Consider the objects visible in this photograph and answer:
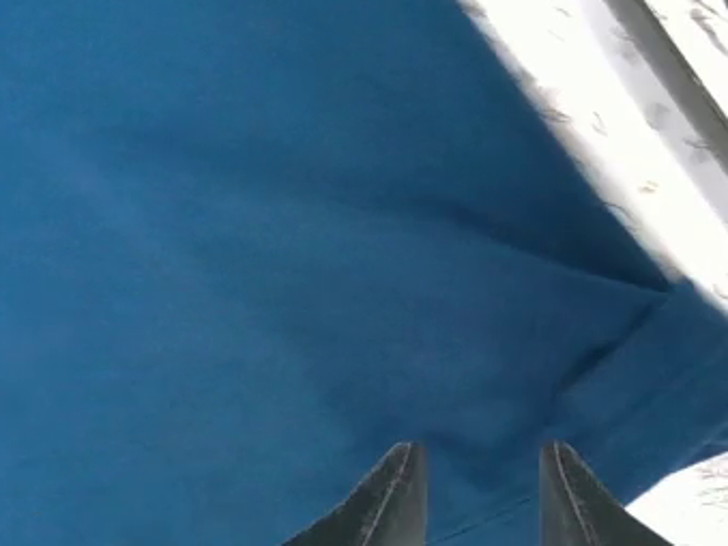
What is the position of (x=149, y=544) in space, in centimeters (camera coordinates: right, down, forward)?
(-5.7, 7.3, 23.1)

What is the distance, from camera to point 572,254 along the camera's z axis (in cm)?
19.5

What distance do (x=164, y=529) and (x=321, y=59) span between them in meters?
0.13

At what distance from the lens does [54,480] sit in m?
0.23

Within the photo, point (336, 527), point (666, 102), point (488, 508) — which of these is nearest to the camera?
point (336, 527)

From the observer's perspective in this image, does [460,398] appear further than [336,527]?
Yes

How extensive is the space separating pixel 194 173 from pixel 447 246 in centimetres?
6.1

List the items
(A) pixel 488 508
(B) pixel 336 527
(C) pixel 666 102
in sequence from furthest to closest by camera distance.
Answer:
(A) pixel 488 508
(C) pixel 666 102
(B) pixel 336 527

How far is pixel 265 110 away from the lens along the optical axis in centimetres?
20.1

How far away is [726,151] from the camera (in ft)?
0.61

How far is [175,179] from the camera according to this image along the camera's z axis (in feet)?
0.68

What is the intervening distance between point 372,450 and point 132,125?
0.10 m

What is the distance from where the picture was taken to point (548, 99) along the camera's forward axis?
0.19 m

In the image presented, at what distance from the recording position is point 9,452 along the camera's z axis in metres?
0.23

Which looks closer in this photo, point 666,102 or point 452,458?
point 666,102

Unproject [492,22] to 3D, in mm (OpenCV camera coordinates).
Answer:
(29, -55, 190)

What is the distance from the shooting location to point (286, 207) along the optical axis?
0.673ft

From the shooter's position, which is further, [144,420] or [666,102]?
[144,420]

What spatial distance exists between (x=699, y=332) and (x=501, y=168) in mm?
60

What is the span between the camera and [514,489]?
0.20 metres

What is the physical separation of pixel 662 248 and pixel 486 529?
8.2 centimetres

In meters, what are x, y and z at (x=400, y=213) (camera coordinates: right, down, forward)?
(0.009, -0.014, 0.200)

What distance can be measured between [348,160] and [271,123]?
0.76 inches
